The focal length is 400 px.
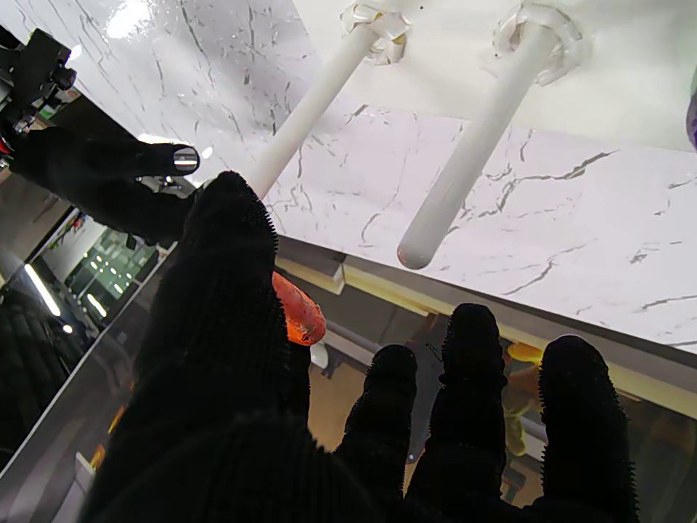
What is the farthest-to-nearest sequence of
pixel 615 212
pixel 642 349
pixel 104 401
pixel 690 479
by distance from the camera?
1. pixel 104 401
2. pixel 642 349
3. pixel 690 479
4. pixel 615 212

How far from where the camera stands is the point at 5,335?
13.340 ft

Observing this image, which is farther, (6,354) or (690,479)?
(6,354)

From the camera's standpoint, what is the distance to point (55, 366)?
4.199m

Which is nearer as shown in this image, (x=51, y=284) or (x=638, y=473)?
(x=638, y=473)

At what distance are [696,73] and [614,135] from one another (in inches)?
1.71

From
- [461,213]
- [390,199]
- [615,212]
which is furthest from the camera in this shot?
[390,199]

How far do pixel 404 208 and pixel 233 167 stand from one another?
0.298 m

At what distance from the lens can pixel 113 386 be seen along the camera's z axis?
1.110m

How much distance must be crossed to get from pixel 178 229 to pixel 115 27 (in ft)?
0.735

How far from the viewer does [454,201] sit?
0.106 meters

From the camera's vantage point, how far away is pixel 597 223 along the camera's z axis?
0.772 feet

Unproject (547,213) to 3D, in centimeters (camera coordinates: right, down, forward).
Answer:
(12.9, -3.1, 25.4)

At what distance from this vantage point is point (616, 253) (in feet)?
0.808

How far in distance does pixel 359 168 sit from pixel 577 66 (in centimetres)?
24.0

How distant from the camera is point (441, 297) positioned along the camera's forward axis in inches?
28.47

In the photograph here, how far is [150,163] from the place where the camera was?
0.271m

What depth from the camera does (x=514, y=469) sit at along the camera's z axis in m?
0.531

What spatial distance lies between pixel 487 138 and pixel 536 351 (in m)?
0.565

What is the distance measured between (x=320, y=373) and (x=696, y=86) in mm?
776

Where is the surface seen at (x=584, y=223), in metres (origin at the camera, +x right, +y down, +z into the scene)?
(0.146, -0.023, 0.241)

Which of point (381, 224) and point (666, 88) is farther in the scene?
point (381, 224)

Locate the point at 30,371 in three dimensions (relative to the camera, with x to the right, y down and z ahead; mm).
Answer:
(-3252, 1127, 4062)
